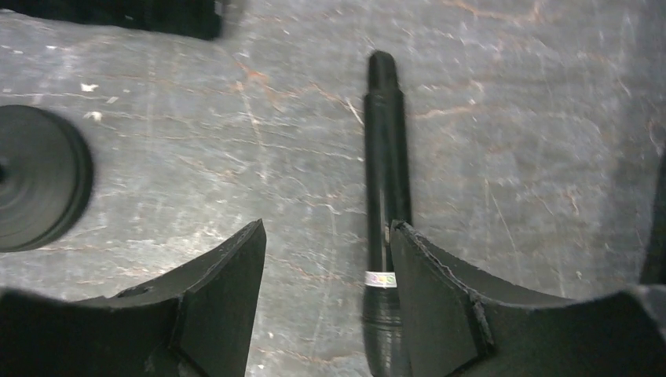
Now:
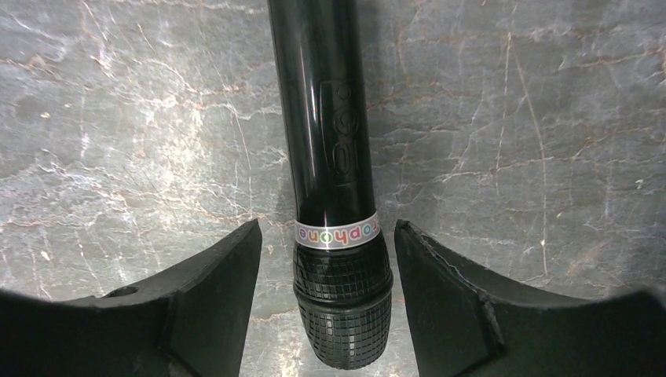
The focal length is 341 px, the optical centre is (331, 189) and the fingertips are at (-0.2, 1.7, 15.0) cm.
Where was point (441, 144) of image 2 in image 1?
[452, 239]
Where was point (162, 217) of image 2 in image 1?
[272, 272]
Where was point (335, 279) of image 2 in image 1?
[393, 306]
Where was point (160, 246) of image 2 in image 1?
[265, 293]
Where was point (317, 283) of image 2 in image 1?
[380, 309]
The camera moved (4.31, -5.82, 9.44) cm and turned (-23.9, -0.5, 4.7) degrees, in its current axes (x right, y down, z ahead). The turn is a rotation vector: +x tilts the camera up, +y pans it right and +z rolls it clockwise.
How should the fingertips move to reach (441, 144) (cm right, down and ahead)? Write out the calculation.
In image 1: (452, 239)
Lens distortion: small
With the camera's turn undone = (452, 239) rotated by (23.9, 0.5, -4.7) degrees = (457, 83)
Disparity in y = 83 - 144 = -61 px
Pixels from centre = 83 - 189 = -106 px
Depth = (focal length * move down - pixels from centre * move ahead) / disparity = (341 * (-5.82) - (-106) * 9.44) / (-61) = (-1984.62 - (-1000.64)) / (-61) = -983.98 / (-61) = 16.1 cm
Right of the camera = (x - centre x) * depth / focal length = (441 - 331) * 16.1 / 341 = 5.2 cm
Down from the camera = (y - centre y) * depth / focal length = (144 - 189) * 16.1 / 341 = -2.1 cm
Offset = (right, down, depth) - fingertips = (5.2, -2.1, 16.1) - (-0.2, 1.7, 15.0) = (5.4, -3.8, 1.1) cm
Between the fingers? no
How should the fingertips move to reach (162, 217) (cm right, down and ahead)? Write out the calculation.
In image 1: (272, 272)
Lens distortion: small
With the camera's turn undone = (272, 272) rotated by (23.9, 0.5, -4.7) degrees = (277, 132)
Disparity in x = 277 - 162 = 115 px
Pixels from centre = 277 - 331 = -54 px
Depth = (focal length * move right - pixels from centre * move ahead) / disparity = (341 * 4.31 - (-54) * 9.44) / 115 = (1469.71 - (-509.76)) / 115 = 1979.47 / 115 = 17.2 cm
Right of the camera = (x - centre x) * depth / focal length = (162 - 331) * 17.2 / 341 = -8.5 cm
Down from the camera = (y - centre y) * depth / focal length = (217 - 189) * 17.2 / 341 = 1.4 cm
Offset = (right, down, depth) - fingertips = (-8.5, 1.4, 17.2) - (-0.2, 1.7, 15.0) = (-8.3, -0.3, 2.2) cm
Between the fingers? no
